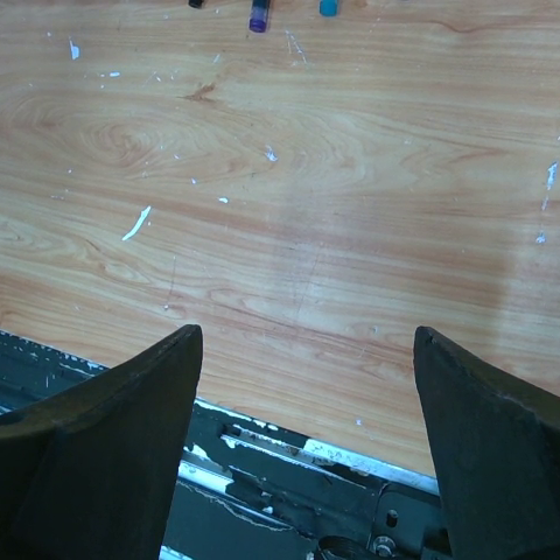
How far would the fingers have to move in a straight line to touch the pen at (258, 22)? roughly 8.4 inches
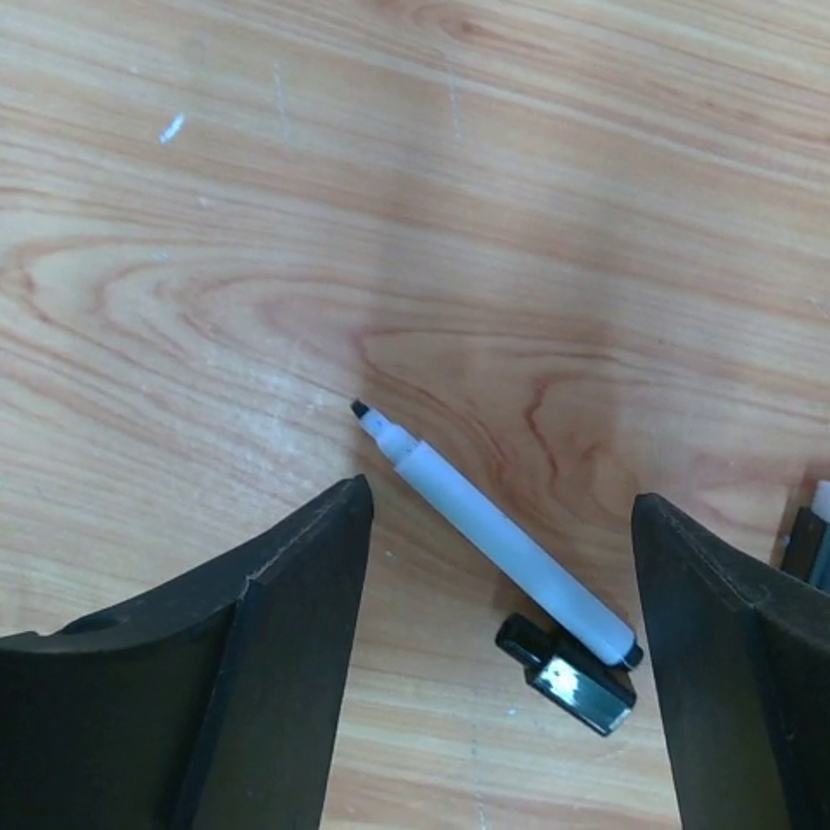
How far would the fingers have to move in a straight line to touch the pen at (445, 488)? roughly 0.5 inches
